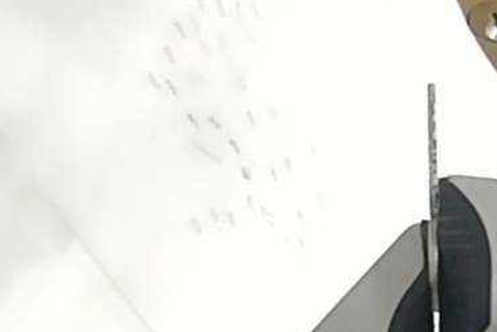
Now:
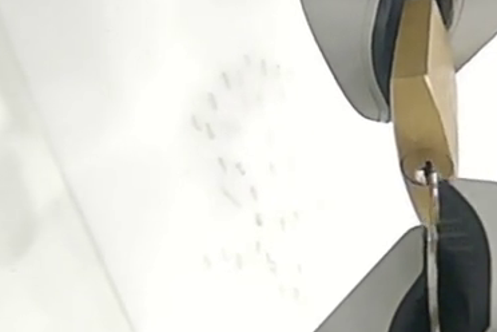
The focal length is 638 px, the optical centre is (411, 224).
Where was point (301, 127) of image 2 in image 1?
[277, 65]
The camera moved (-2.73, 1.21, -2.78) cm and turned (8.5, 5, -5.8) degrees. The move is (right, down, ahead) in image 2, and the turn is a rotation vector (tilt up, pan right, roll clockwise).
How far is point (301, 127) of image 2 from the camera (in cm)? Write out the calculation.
Match in image 1: (277, 65)
Lens distortion: small
Corrected for the turn = (277, 65) rotated by (-8.5, -5, 5.8) degrees = (234, 145)
Disparity in x = 234 - 301 = -67 px
Pixels from centre = 234 - 411 = -177 px
Depth = (focal length * move right - pixels from centre * move ahead) / disparity = (638 * (-2.73) - (-177) * (-2.78)) / (-67) = (-1741.74 - 492.06) / (-67) = -2233.8 / (-67) = 33.3 cm
